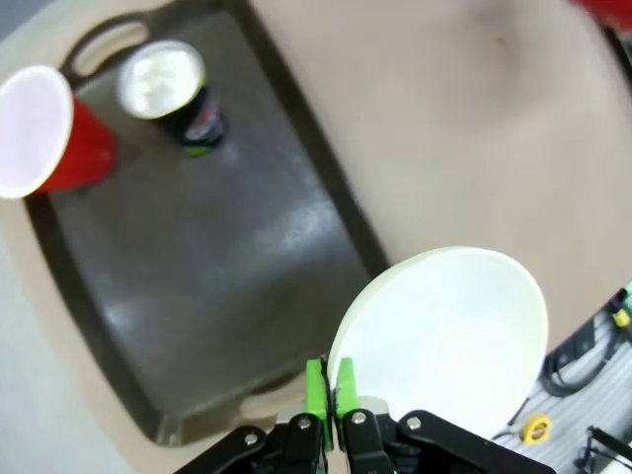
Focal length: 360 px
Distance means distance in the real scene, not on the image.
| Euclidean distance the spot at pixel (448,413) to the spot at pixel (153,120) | 23 centimeters |
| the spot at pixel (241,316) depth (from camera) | 31 centimeters |
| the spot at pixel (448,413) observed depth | 15 centimeters |
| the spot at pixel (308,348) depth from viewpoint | 32 centimeters |
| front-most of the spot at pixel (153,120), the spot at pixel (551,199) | The spot at pixel (153,120) |
